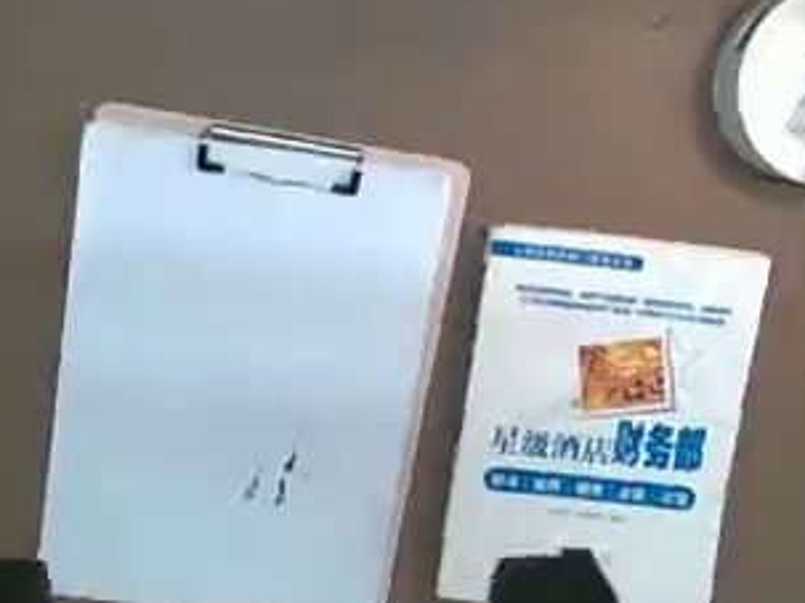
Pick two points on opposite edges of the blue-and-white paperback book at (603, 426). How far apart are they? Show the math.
True span ≈ 16.8 cm
Endpoints: (466, 406), (734, 446)
Span in the image = √((734 − 466)² + (446 − 406)²) = 271 px
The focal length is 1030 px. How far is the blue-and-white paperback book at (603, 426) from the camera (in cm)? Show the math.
Depth = focal length × true span ÷ span in the image = 1030 × 16.8 ÷ 271 = 63.9 cm
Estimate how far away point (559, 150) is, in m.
0.611
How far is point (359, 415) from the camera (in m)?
0.631
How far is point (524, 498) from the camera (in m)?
0.637
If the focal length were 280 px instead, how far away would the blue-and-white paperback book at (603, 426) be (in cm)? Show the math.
Depth = focal length × true span ÷ span in the image = 280 × 16.8 ÷ 271 = 17.4 cm
